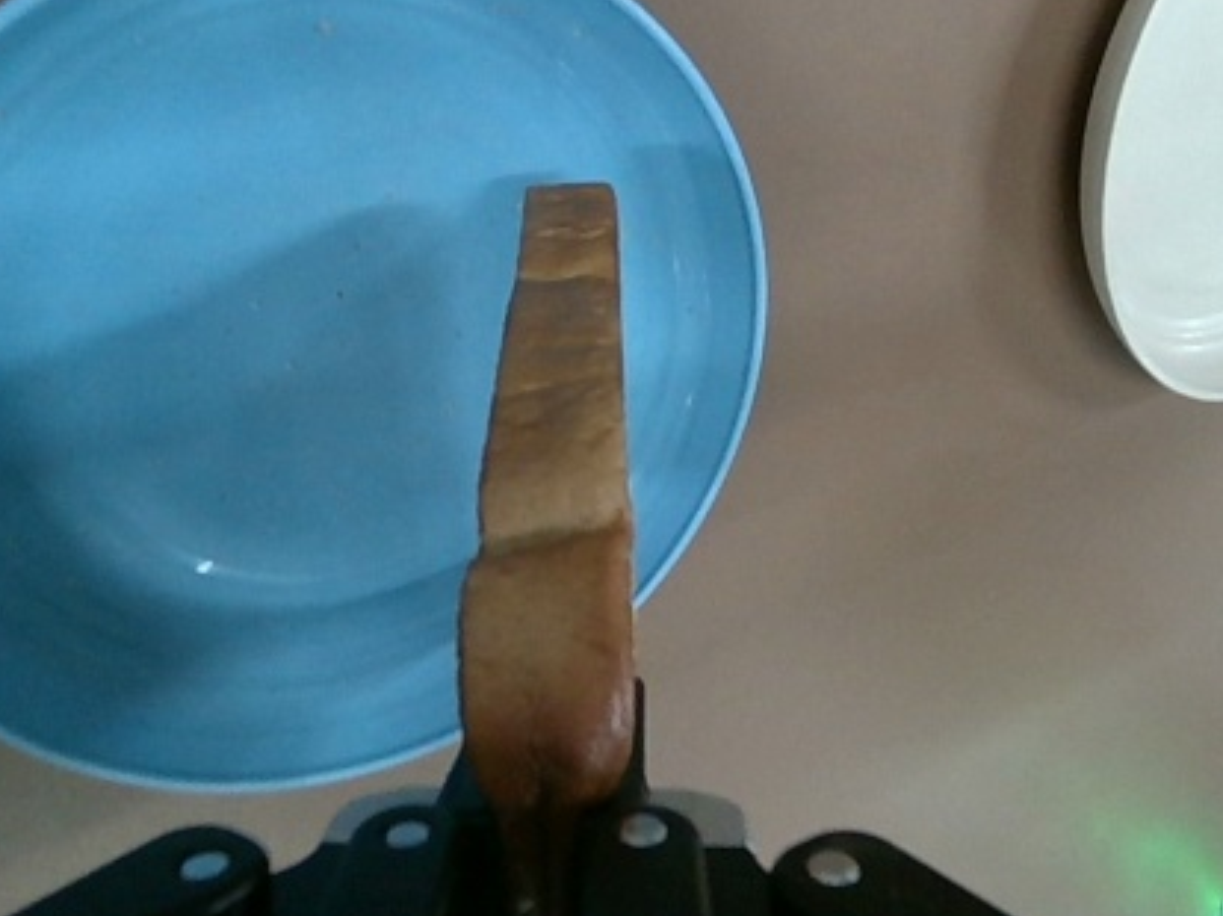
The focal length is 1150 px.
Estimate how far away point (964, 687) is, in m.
0.429
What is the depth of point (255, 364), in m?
0.247
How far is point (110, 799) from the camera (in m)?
0.273
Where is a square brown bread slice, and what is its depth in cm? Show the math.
Position in the image: (553, 506)
Opposite edges: (468, 570), (633, 570)
Span in pixels = 633 - 468 = 165 px
Actual span ~ 1.8 cm
Depth = focal length * actual span / span in pixels = 1150 * 1.8 / 165 = 12.5 cm
